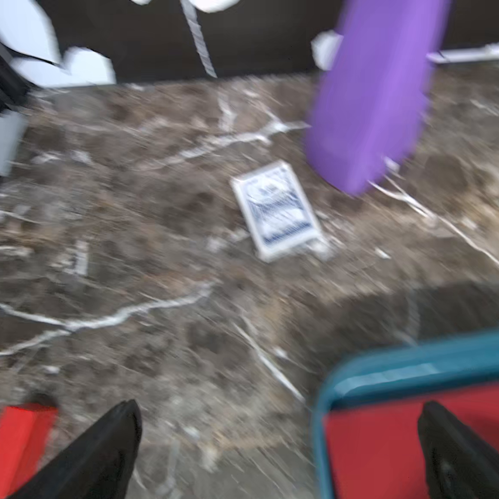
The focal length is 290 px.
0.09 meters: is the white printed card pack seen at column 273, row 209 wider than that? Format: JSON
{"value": false}

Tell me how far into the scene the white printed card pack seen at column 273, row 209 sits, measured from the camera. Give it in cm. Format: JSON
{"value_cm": 31.0}

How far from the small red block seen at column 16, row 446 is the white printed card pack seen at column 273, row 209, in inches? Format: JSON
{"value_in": 11.5}

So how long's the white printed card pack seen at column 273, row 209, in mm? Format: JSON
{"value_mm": 99}

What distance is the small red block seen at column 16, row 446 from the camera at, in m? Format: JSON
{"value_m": 0.234}

